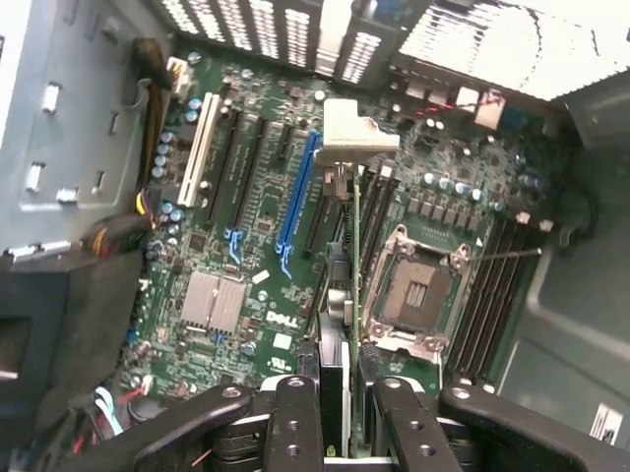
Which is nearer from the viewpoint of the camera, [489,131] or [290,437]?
[290,437]

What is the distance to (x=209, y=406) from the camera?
0.311 feet

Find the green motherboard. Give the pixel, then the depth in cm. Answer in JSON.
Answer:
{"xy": [247, 188], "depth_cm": 29.7}

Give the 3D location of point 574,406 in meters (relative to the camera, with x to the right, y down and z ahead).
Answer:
(0.170, 0.108, 0.250)

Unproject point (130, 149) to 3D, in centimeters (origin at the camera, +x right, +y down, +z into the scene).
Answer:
(-13.1, -6.5, 27.5)

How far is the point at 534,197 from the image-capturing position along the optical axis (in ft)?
1.040

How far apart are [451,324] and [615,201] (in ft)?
0.483

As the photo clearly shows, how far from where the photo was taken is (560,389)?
0.265 m

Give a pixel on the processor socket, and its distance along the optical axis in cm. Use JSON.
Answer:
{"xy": [413, 285], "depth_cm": 31.8}

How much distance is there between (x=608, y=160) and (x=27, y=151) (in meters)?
0.359

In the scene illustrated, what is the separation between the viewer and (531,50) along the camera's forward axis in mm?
215

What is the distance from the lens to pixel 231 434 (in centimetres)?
9.5

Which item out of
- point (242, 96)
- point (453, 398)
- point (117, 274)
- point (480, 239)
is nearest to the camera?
point (453, 398)

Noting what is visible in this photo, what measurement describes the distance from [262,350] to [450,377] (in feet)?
0.518

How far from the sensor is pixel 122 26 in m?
0.222

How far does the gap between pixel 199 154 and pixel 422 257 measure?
7.60 inches

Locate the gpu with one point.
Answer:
[354,258]

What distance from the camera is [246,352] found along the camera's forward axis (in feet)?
1.032

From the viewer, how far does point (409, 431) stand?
84 mm

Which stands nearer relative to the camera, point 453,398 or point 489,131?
point 453,398
